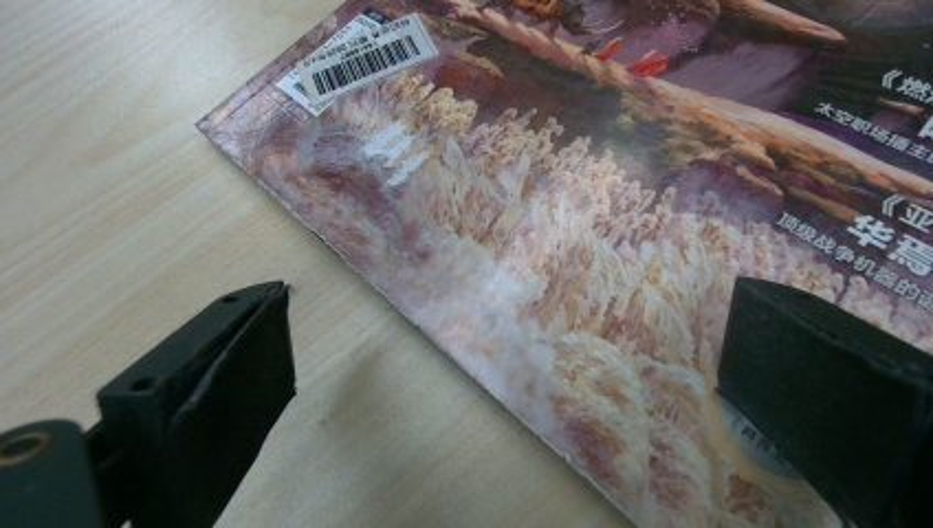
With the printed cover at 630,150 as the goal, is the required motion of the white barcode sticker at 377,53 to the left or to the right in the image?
right
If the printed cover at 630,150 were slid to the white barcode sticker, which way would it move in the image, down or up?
up
